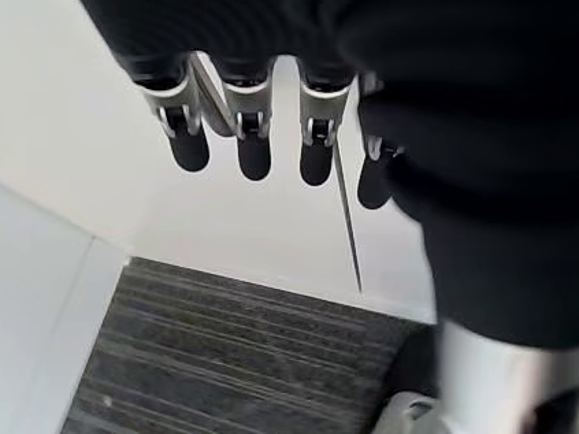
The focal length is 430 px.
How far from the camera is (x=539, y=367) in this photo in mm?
80

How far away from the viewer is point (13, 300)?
22.61 inches

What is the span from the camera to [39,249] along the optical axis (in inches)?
23.60

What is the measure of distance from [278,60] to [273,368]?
0.54 m

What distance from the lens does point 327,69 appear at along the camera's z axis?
0.369 ft

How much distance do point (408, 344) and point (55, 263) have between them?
0.52m

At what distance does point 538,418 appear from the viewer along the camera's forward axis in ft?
0.29

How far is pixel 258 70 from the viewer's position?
122 millimetres

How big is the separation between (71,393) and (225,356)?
0.26 meters

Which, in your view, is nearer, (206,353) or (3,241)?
(3,241)

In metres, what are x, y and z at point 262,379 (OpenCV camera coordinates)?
(-0.041, 0.247, 0.623)

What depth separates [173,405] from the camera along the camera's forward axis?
25.35 inches

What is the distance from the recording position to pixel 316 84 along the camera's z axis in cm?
12.8

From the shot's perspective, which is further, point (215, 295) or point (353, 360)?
point (215, 295)

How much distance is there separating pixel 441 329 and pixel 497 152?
0.166ft

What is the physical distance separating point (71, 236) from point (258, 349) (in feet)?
1.05

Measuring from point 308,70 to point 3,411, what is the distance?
0.68m

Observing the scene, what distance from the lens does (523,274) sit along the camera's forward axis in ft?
0.22

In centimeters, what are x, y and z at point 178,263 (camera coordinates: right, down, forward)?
(-18.3, 7.9, 72.0)

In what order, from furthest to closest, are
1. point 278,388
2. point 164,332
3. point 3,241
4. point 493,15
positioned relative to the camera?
1. point 164,332
2. point 278,388
3. point 3,241
4. point 493,15

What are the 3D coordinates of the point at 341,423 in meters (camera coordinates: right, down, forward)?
(0.074, 0.293, 0.570)

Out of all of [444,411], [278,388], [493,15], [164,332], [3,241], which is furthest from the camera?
[164,332]
